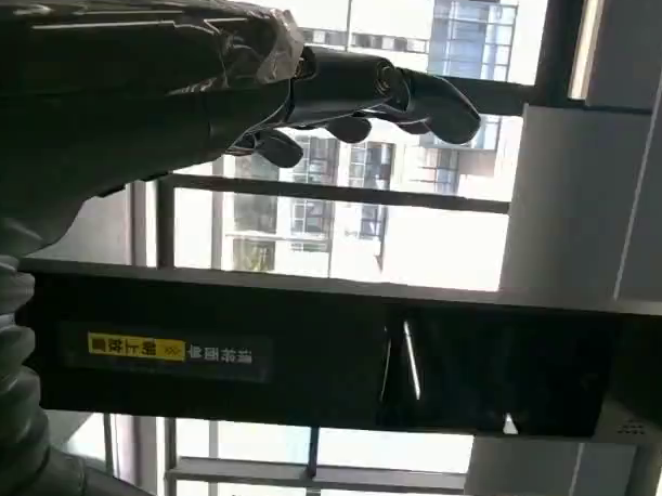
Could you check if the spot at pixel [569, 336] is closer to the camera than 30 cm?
No.

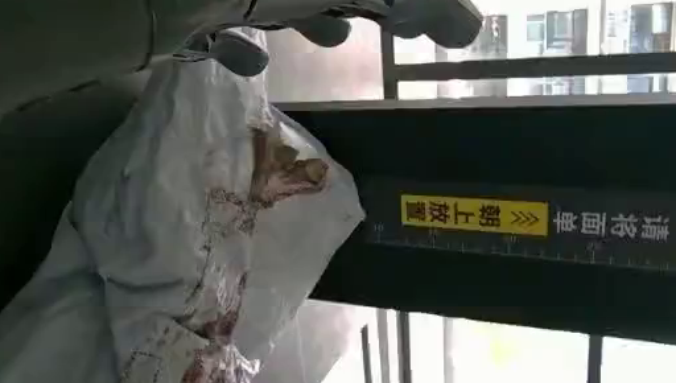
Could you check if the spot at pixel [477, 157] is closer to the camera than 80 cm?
Yes.

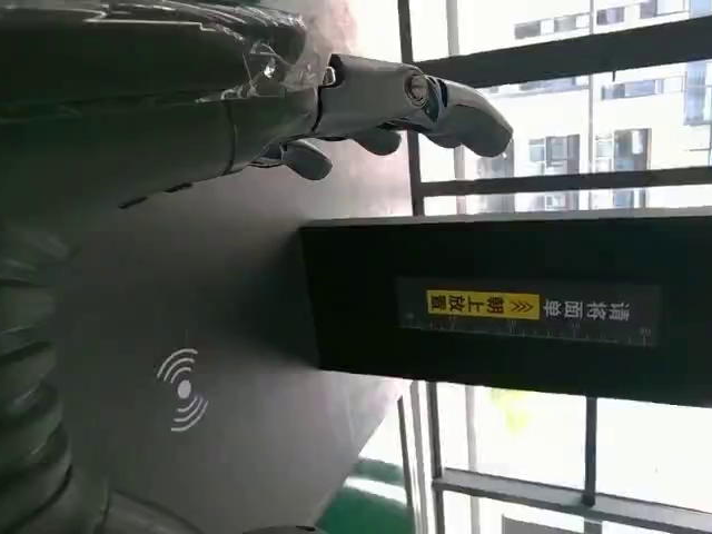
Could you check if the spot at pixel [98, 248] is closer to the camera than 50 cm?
Yes.

